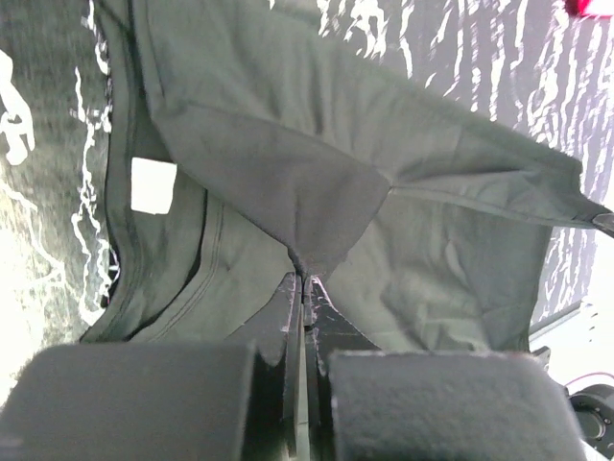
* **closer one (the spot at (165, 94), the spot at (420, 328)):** the spot at (165, 94)
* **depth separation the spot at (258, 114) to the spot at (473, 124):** 0.137 m
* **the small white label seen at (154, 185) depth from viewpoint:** 0.232 m
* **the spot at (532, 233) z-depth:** 0.523 m
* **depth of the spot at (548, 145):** 0.497 m
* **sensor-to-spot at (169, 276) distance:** 0.249 m
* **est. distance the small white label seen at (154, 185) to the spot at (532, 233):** 0.506 m
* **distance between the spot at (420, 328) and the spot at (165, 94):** 0.347 m
